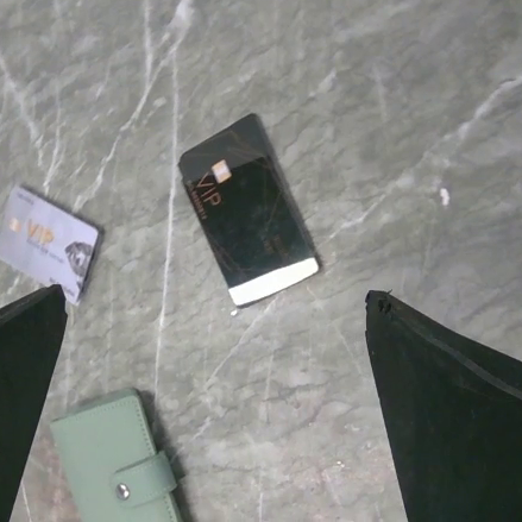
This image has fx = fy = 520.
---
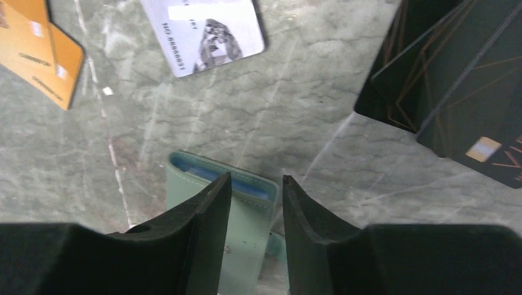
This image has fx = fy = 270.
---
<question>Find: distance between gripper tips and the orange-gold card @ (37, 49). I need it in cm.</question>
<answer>16.9</answer>
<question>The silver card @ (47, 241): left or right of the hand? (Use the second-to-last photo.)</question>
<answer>left</answer>
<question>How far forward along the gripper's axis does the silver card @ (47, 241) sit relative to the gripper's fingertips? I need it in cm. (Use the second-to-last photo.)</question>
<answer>14.6</answer>
